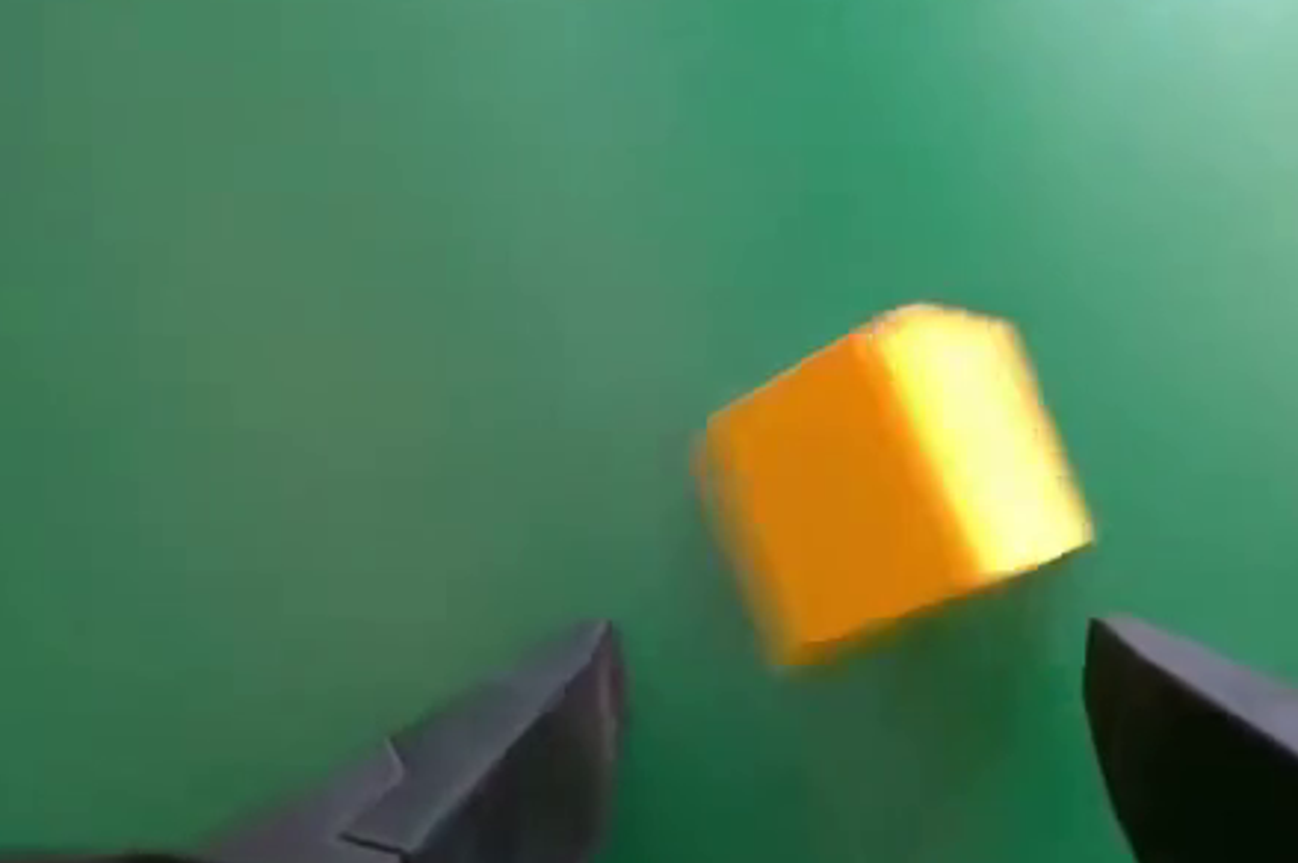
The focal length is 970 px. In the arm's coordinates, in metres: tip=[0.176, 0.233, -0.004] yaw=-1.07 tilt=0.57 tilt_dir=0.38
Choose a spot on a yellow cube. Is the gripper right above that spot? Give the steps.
Yellow cube: pixel (829, 497)
Spot straight below the gripper: (850, 662)
Error right in the picture ≈ -0.004 m
Error up in the picture ≈ 0.018 m
Picture right, in the arm's axes = (cos(yaw), sin(yaw)) = (cos(-1.07), sin(-1.07)) = (0.480, -0.877)
Picture up, in the arm's axes = (-sin(yaw), cos(yaw)) = (0.877, 0.480)
Move = error right × picture right + error up × picture up = -0.004 × (0.480, -0.877) + 0.018 × (0.877, 0.480) = (0.014, 0.012) m
Goal = tip + move = (0.176, 0.233) + (0.014, 0.012) = (0.190, 0.245) m
Distance to move = √(0.014² + 0.012²) = 0.018 m
Lined up (within 0.02 m)? 0.018 < 0.02, so yes
